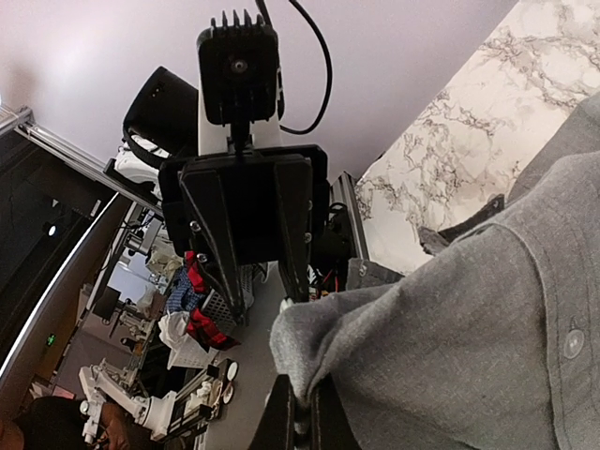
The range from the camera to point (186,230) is 19 centimeters.
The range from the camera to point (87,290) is 322 centimeters.
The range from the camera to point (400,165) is 48 centimeters.
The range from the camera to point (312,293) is 49 centimeters.
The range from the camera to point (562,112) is 23 centimeters.
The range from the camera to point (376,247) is 43 centimeters.
